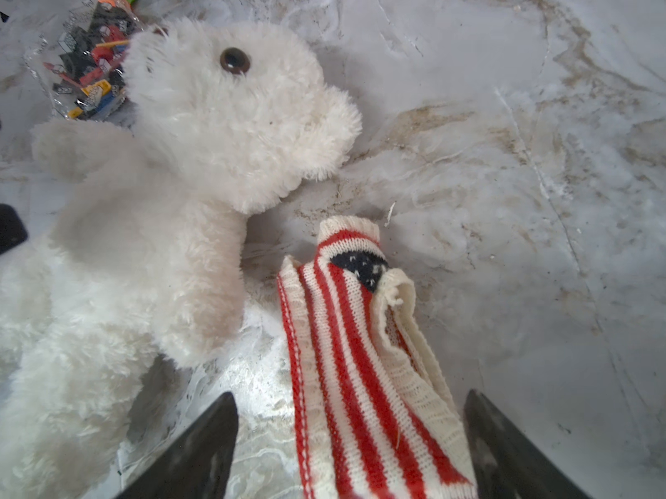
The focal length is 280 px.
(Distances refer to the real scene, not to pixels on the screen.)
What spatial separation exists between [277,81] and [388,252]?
122mm

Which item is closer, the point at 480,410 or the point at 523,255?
the point at 480,410

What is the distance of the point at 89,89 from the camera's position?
30.1 cm

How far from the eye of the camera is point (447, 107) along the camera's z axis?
0.21 m

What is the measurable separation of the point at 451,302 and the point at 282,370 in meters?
0.13

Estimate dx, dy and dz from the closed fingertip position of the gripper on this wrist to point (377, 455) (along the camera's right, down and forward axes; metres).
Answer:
(0.015, 0.039, 0.033)

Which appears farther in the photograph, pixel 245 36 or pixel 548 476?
pixel 245 36

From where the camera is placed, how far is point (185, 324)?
5.55 inches

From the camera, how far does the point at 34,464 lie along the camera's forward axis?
16.3 cm

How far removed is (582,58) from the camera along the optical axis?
0.19 meters

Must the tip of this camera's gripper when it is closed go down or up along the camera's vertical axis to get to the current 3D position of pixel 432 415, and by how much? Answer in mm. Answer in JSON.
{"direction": "down", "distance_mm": 27}

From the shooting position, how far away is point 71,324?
175mm

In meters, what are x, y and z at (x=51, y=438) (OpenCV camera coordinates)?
(-0.155, 0.098, 0.168)

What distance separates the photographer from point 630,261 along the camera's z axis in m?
0.16

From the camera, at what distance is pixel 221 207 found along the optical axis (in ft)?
0.61

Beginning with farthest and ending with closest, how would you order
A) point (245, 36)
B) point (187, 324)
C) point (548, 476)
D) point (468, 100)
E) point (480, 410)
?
point (468, 100), point (245, 36), point (187, 324), point (480, 410), point (548, 476)

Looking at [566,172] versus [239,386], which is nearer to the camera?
[566,172]

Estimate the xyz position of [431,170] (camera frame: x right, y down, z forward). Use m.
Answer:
(0.073, -0.055, 0.203)

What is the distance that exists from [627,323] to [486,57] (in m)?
0.19

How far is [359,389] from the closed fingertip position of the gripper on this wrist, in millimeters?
54

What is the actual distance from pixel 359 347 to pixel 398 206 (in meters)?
0.10

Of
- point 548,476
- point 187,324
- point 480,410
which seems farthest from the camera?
point 187,324

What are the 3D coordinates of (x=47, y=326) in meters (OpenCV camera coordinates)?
(-0.174, 0.044, 0.185)

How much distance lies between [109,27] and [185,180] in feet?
0.87

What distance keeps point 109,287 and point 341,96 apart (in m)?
0.17

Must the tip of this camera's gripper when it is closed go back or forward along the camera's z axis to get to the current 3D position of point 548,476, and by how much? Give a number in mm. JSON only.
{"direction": "back", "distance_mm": 36}

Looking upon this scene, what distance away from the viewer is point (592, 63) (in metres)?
0.18
